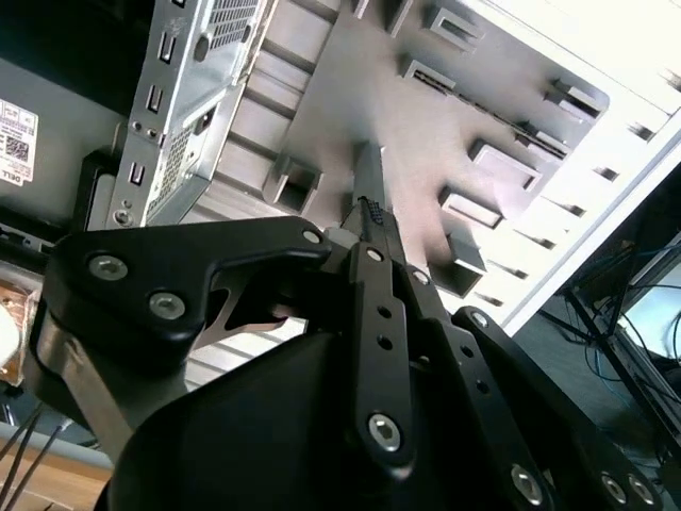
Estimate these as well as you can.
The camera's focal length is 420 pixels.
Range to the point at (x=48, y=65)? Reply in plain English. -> The distance between the lens and the point at (x=48, y=65) is 0.186 m.
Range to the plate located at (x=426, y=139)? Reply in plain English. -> The distance between the lens and the plate located at (x=426, y=139) is 0.345 m.
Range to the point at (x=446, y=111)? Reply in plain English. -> The distance between the lens and the point at (x=446, y=111) is 0.332 m.
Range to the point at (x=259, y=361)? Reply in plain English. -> The distance between the lens and the point at (x=259, y=361) is 0.078 m.
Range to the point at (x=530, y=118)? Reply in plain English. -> The distance between the lens and the point at (x=530, y=118) is 0.333 m.
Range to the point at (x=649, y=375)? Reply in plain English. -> The distance between the lens and the point at (x=649, y=375) is 1.166 m.
